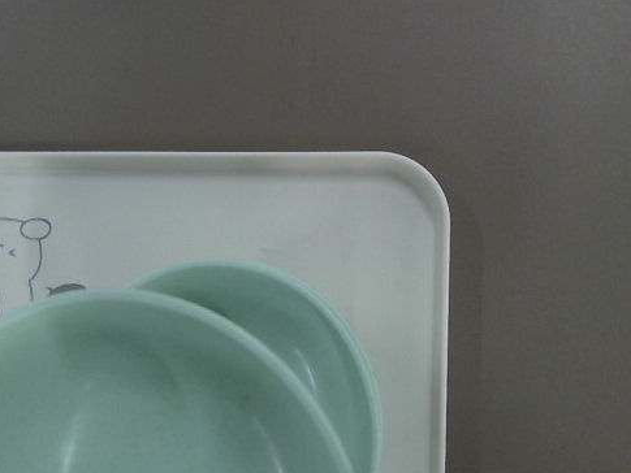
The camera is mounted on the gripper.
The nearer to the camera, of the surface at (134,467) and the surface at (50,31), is the surface at (134,467).
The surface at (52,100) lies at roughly 0.34 metres from the camera.
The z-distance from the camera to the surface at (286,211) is 0.31 metres.
